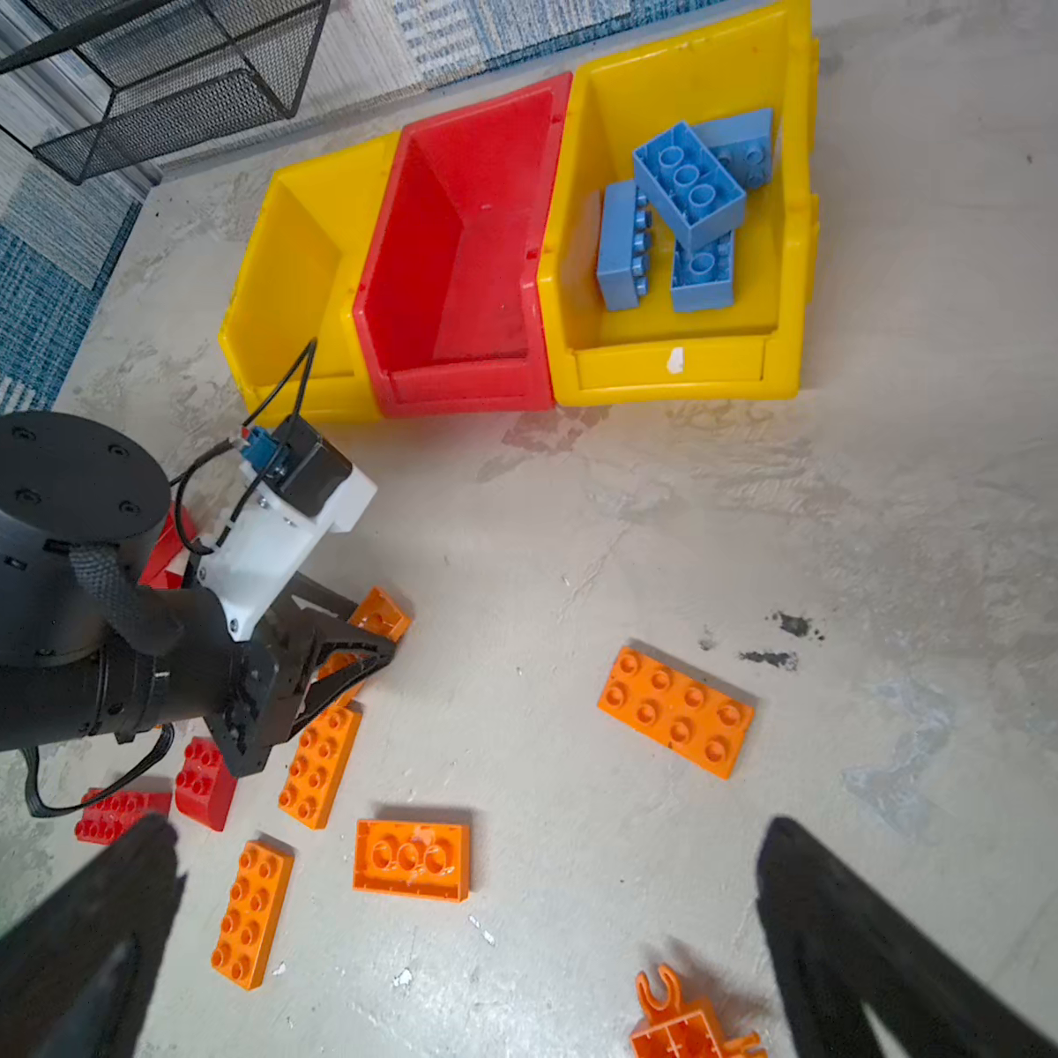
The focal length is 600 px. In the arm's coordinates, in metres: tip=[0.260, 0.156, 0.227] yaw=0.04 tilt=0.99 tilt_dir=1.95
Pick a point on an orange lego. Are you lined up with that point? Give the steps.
Orange lego: at (697, 721)
Going straight down, the gripper lands at: (676, 833)
Error right in the picture ≈ 0.018 m
Error up in the picture ≈ 0.043 m
Picture right, in the arm's axes = (cos(yaw), sin(yaw)) = (cos(0.04), sin(0.04)) = (0.999, 0.040)
Picture up, in the arm's axes = (-sin(yaw), cos(yaw)) = (-0.040, 0.999)
Move = error right × picture right + error up × picture up = 0.018 × (0.999, 0.040) + 0.043 × (-0.040, 0.999) = (0.016, 0.044) m
Target = tip + move = (0.260, 0.156) + (0.016, 0.044) = (0.276, 0.200) m
Length of the move = √(0.016² + 0.044²) = 0.047 m
Lined up (within 0.02 m)? 0.047 ≥ 0.02, so no
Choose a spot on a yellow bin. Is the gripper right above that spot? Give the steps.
Yellow bin: at (744, 63)
Going straight down, the gripper lands at: (676, 833)
Error right in the picture ≈ 0.098 m
Error up in the picture ≈ 0.340 m
Picture right, in the arm's axes = (cos(yaw), sin(yaw)) = (cos(0.04), sin(0.04)) = (0.999, 0.040)
Picture up, in the arm's axes = (-sin(yaw), cos(yaw)) = (-0.040, 0.999)
Move = error right × picture right + error up × picture up = 0.098 × (0.999, 0.040) + 0.340 × (-0.040, 0.999) = (0.084, 0.344) m
Target = tip + move = (0.260, 0.156) + (0.084, 0.344) = (0.344, 0.500) m
Length of the move = √(0.084² + 0.344²) = 0.354 m
Lined up (within 0.02 m)? 0.354 ≥ 0.02, so no
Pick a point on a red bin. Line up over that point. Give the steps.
Red bin: at (444, 302)
Going straight down, the gripper lands at: (676, 833)
Error right in the picture ≈ -0.111 m
Error up in the picture ≈ 0.325 m
Picture right, in the arm's axes = (cos(yaw), sin(yaw)) = (cos(0.04), sin(0.04)) = (0.999, 0.040)
Picture up, in the arm's axes = (-sin(yaw), cos(yaw)) = (-0.040, 0.999)
Move = error right × picture right + error up × picture up = -0.111 × (0.999, 0.040) + 0.325 × (-0.040, 0.999) = (-0.124, 0.320) m
Target = tip + move = (0.260, 0.156) + (-0.124, 0.320) = (0.136, 0.476) m
Length of the move = √((-0.124)² + 0.320²) = 0.343 m
Already lined up (within 0.02 m)? 0.343 ≥ 0.02, so no
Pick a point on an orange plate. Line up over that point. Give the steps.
Orange plate: at (409, 857)
Going straight down, the gripper lands at: (676, 833)
Error right in the picture ≈ -0.136 m
Error up in the picture ≈ -0.011 m
Picture right, in the arm's axes = (cos(yaw), sin(yaw)) = (cos(0.04), sin(0.04)) = (0.999, 0.040)
Picture up, in the arm's axes = (-sin(yaw), cos(yaw)) = (-0.040, 0.999)
Move = error right × picture right + error up × picture up = -0.136 × (0.999, 0.040) + (-0.011) × (-0.040, 0.999) = (-0.135, -0.016) m
Target = tip + move = (0.260, 0.156) + (-0.135, -0.016) = (0.125, 0.140) m
Length of the move = √((-0.135)² + (-0.016)²) = 0.136 m
Already lined up (within 0.02 m)? 0.136 ≥ 0.02, so no
